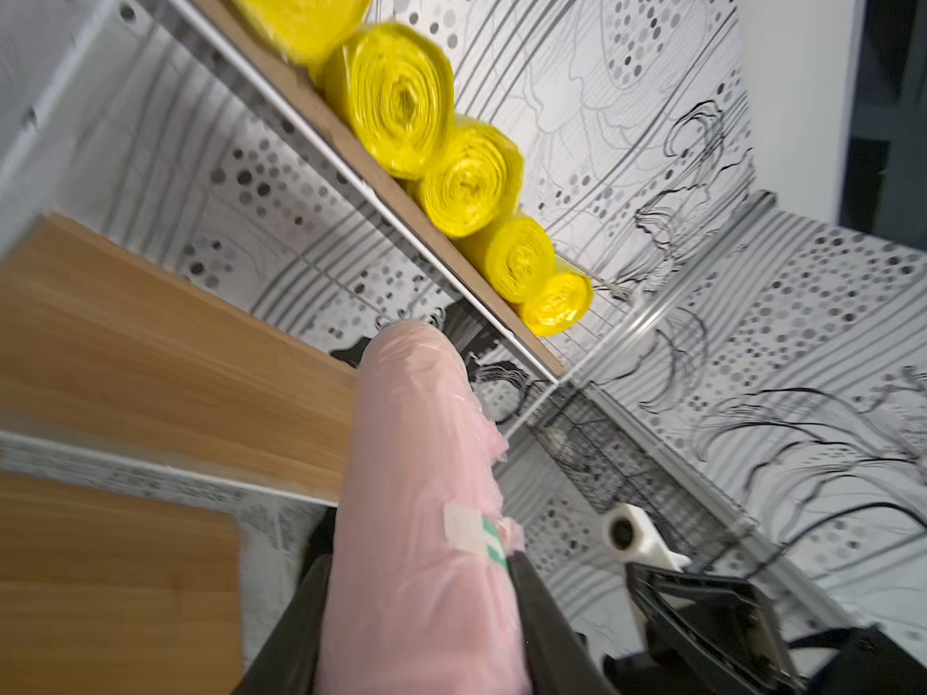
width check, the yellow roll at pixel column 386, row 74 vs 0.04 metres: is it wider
yes
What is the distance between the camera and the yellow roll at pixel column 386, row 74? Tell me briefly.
Somewhere near 0.151 metres.
